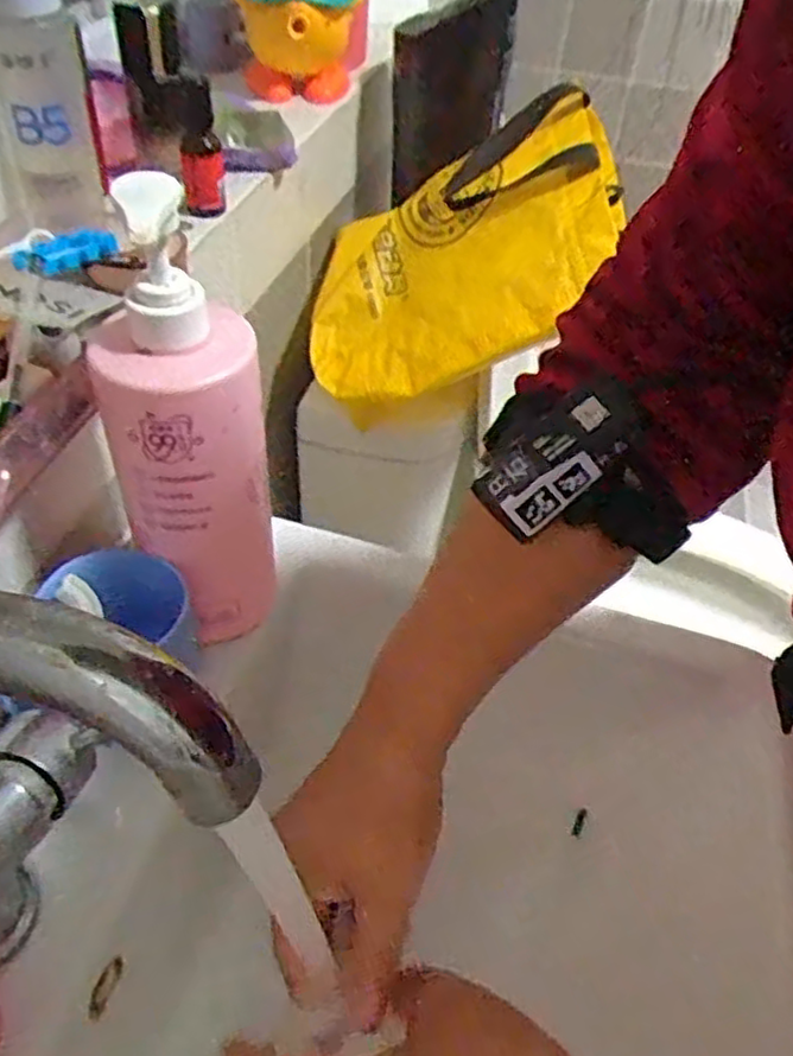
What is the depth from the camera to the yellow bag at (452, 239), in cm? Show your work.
Edges: (313, 373), (616, 168)
Actual size across the line of sight ≈ 30.5 cm
Size in the image = √((616 - 313)² + (373 - 168)²) = 366 px
Focal length ≈ 790 px
Distance from the camera = focal length × actual size / size in the image = 790 × 30.5 / 366 = 65.8 cm
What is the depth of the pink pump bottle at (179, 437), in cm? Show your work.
Edges: (122, 176), (246, 634)
Actual size across the line of sight ≈ 24.7 cm
Size in the image = √((246 - 122)² + (634 - 176)²) = 474 px
Distance from the camera = focal length × actual size / size in the image = 790 × 24.7 / 474 = 41.2 cm
